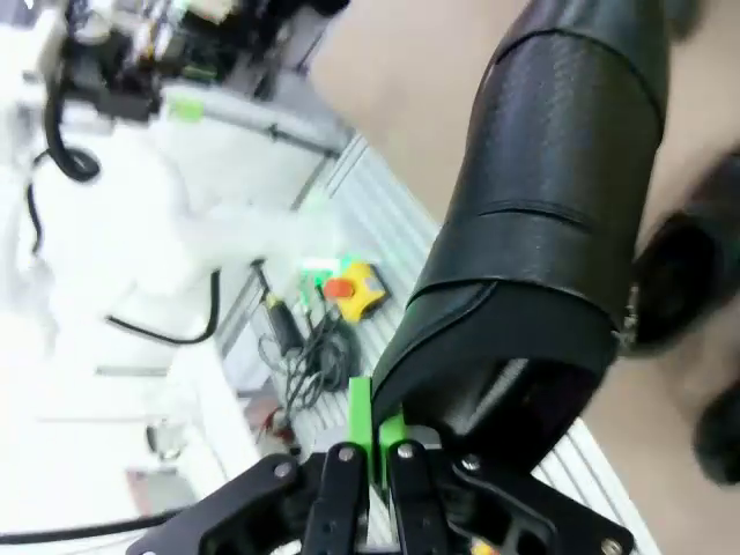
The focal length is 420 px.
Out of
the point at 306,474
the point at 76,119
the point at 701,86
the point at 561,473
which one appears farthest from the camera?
the point at 76,119

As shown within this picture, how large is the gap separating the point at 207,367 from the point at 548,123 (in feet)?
3.501

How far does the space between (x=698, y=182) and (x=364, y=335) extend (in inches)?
23.68

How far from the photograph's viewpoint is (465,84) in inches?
18.99

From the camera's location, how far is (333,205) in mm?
855

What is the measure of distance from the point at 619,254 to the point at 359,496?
9.4 cm

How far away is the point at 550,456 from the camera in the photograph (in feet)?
1.665

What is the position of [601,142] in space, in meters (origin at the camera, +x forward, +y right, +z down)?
(0.108, 0.070, -0.042)

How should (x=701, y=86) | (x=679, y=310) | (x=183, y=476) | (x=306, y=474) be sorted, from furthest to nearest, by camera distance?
1. (x=183, y=476)
2. (x=701, y=86)
3. (x=679, y=310)
4. (x=306, y=474)

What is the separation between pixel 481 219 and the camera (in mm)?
115

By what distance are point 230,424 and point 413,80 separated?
2.747ft

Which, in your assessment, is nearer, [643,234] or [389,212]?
[643,234]

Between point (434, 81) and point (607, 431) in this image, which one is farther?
point (434, 81)

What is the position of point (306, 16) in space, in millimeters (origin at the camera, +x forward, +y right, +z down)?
(2325, -406, -1731)

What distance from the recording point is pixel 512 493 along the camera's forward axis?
3.42 inches

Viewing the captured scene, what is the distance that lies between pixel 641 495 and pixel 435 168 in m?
0.441

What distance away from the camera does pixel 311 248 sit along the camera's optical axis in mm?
757

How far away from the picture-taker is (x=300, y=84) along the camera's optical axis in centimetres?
228.0

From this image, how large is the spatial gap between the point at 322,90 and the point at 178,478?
3.604 feet

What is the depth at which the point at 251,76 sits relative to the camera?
105.39 inches

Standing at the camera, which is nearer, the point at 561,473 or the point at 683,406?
the point at 683,406

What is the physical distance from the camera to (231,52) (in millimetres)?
2627

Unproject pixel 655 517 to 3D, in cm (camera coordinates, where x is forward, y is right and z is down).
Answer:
(29.1, 27.4, 22.4)
